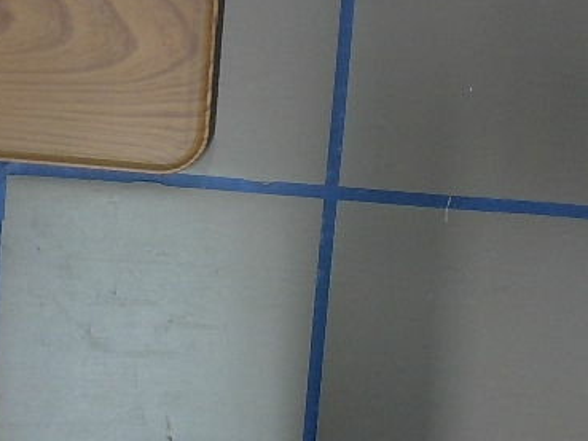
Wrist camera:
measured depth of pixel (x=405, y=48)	0.540 m
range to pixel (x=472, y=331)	0.552 m
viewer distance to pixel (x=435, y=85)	0.542 m
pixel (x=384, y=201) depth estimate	0.545 m
